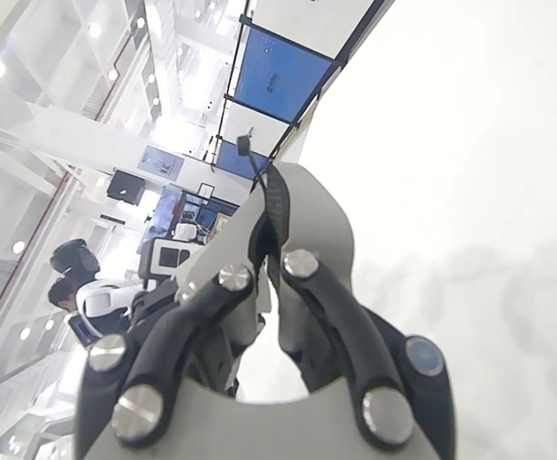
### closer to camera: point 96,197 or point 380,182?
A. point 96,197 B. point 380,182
B.

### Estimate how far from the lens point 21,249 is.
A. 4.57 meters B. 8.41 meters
A.

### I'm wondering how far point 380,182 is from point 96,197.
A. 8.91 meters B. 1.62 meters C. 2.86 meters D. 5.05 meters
D.

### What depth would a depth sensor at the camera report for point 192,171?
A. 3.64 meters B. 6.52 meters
A.

